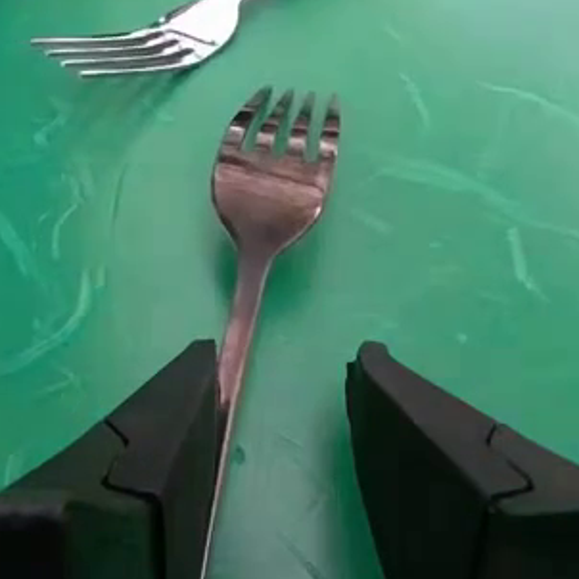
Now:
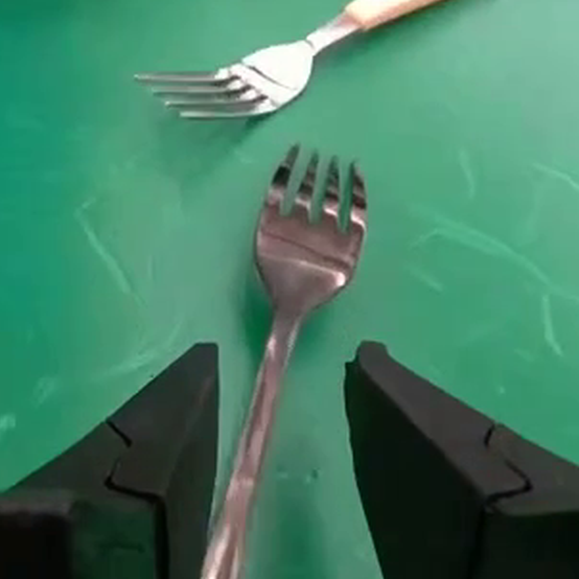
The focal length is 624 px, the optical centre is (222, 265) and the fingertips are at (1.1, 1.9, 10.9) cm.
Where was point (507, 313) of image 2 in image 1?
[469, 253]
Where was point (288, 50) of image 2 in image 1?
[212, 0]
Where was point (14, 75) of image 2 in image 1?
out of view
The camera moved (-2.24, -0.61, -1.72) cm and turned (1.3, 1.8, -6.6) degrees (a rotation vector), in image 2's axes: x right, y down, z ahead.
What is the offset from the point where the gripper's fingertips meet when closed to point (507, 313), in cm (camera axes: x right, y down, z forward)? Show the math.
Same point in image 1: (469, 253)
Lens distortion: small
Corrected for the turn = (469, 253) rotated by (-1.3, -1.8, 6.6) degrees = (446, 294)
Shift in x = 446 − 507 = -61 px
Pixels from centre = 446 − 222 = 224 px
Depth = (focal length × move right − pixels from centre × move ahead) ÷ shift = (624 × (-2.24) − 224 × (-1.72)) ÷ (-61) = (-1397.76 − (-385.28)) ÷ (-61) = -1012.48 ÷ (-61) = 16.6 cm
Right of the camera = (x − centre x) × depth ÷ focal length = (507 − 222) × 16.6 ÷ 624 = 7.6 cm
Down from the camera = (y − centre y) × depth ÷ focal length = (313 − 265) × 16.6 ÷ 624 = 1.3 cm
Offset = (right, down, depth) − fingertips = (7.6, 1.3, 16.6) − (1.1, 1.9, 10.9) = (6.5, -0.6, 5.7) cm
Would the fingertips close on that exact spot? no
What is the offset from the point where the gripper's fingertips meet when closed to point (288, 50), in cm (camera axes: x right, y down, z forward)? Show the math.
Same point in image 1: (212, 0)
Lens distortion: small
Corrected for the turn = (212, 0) rotated by (-1.3, -1.8, 6.6) degrees = (222, 16)
Shift in x = 222 − 288 = -66 px
Pixels from centre = 222 − 222 = 0 px
Depth = (focal length × move right − pixels from centre × move ahead) ÷ shift = (624 × (-2.24) − 0 × (-1.72)) ÷ (-66) = (-1397.76 − 0) ÷ (-66) = -1397.76 ÷ (-66) = 21.2 cm
Right of the camera = (x − centre x) × depth ÷ focal length = (288 − 222) × 21.2 ÷ 624 = 2.2 cm
Down from the camera = (y − centre y) × depth ÷ focal length = (50 − 265) × 21.2 ÷ 624 = -7.3 cm
Offset = (right, down, depth) − fingertips = (2.2, -7.3, 21.2) − (1.1, 1.9, 10.9) = (1.1, -9.2, 10.3) cm
Would the fingertips close on that exact spot? no
